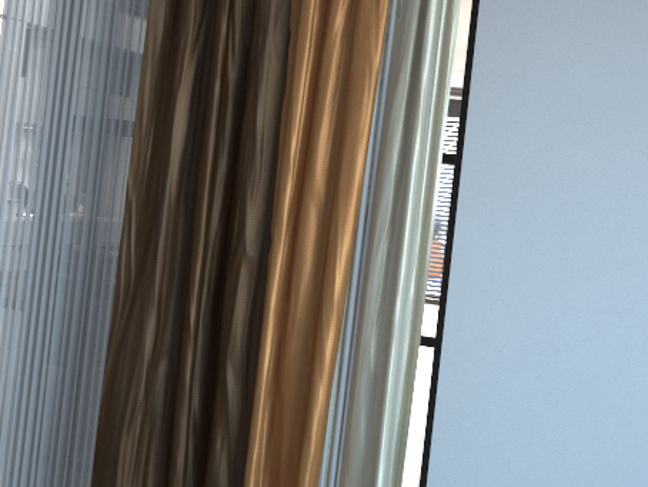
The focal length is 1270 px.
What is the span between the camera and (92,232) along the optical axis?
140 inches

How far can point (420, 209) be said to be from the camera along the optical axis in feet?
10.6

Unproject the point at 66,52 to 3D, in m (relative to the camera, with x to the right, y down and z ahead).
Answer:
(-0.72, -0.54, 3.61)

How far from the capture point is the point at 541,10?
10.5 feet

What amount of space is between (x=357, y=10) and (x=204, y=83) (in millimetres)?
461

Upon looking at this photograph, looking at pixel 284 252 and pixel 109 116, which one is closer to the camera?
pixel 284 252

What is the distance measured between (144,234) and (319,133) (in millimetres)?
532

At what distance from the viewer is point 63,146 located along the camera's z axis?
11.8 ft

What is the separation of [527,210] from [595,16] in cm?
52

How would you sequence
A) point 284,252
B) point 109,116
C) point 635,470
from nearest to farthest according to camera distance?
point 635,470
point 284,252
point 109,116

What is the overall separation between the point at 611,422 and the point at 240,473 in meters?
0.98

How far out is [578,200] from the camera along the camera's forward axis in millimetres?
3169

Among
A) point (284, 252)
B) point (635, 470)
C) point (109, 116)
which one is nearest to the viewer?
point (635, 470)

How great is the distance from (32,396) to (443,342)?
119 centimetres

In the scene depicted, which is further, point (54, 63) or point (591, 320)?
point (54, 63)

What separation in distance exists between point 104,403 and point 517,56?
1400 millimetres

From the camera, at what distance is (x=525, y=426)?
10.6ft

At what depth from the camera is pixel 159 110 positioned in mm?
3374

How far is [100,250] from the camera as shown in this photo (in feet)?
11.7

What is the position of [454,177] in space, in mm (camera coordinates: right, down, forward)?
(363, -182, 3490)

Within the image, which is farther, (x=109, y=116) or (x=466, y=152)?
(x=109, y=116)

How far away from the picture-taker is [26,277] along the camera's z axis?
3666 mm

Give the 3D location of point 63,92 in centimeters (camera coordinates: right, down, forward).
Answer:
(-73, -43, 363)
